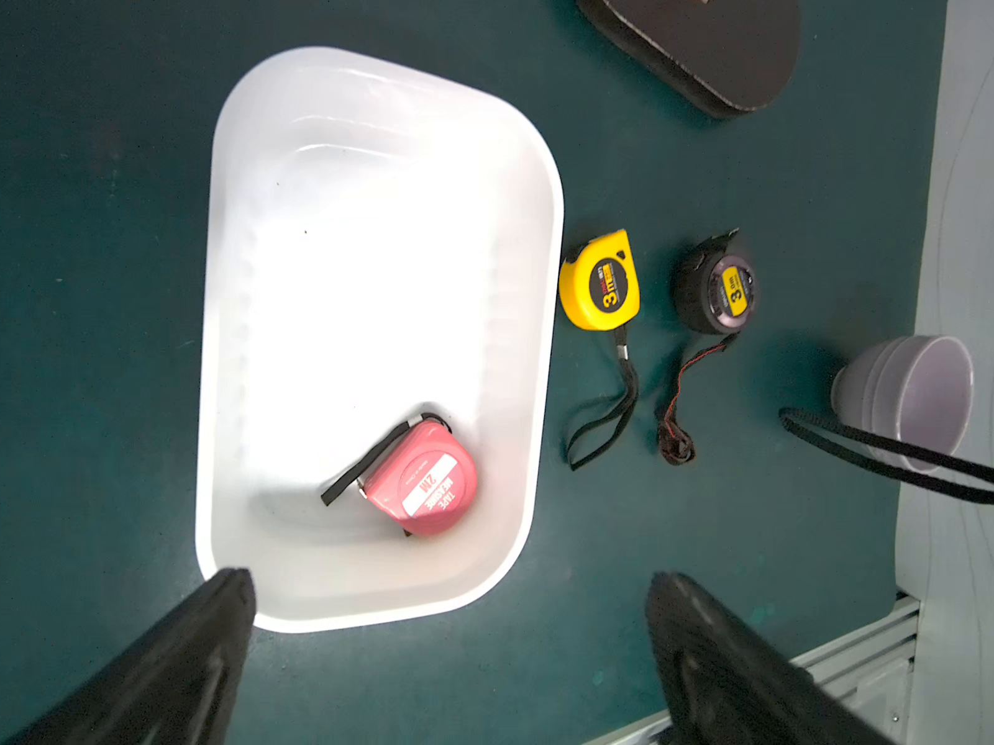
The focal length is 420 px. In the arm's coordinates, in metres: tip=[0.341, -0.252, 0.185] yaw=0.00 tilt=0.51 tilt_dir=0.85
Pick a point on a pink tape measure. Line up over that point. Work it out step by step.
Pink tape measure: pixel (423, 482)
Going straight down, the gripper lands at: (354, 426)
Error right in the picture ~ 0.037 m
Error up in the picture ~ -0.031 m
Picture right, in the arm's axes = (cos(yaw), sin(yaw)) = (cos(0.00), sin(0.00)) = (1.000, 0.000)
Picture up, in the arm's axes = (-sin(yaw), cos(yaw)) = (0.000, 1.000)
Move = error right * picture right + error up * picture up = 0.037 * (1.000, 0.000) + (-0.031) * (0.000, 1.000) = (0.037, -0.031) m
Goal = tip + move = (0.341, -0.252) + (0.037, -0.031) = (0.378, -0.283) m
Distance to move = sqrt(0.037**2 + (-0.031)**2) = 0.048 m
Lined up before the move (within 0.02 m)? 0.048 >= 0.02, so no
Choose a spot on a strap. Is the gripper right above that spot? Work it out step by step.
Strap: pixel (402, 428)
Going straight down, the gripper lands at: (354, 426)
Error right in the picture ~ 0.028 m
Error up in the picture ~ -0.002 m
Picture right, in the arm's axes = (cos(yaw), sin(yaw)) = (cos(0.00), sin(0.00)) = (1.000, 0.000)
Picture up, in the arm's axes = (-sin(yaw), cos(yaw)) = (0.000, 1.000)
Move = error right * picture right + error up * picture up = 0.028 * (1.000, 0.000) + (-0.002) * (0.000, 1.000) = (0.028, -0.002) m
Goal = tip + move = (0.341, -0.252) + (0.028, -0.002) = (0.369, -0.254) m
Distance to move = sqrt(0.028**2 + (-0.002)**2) = 0.028 m
Lined up (within 0.02 m)? 0.028 >= 0.02, so no
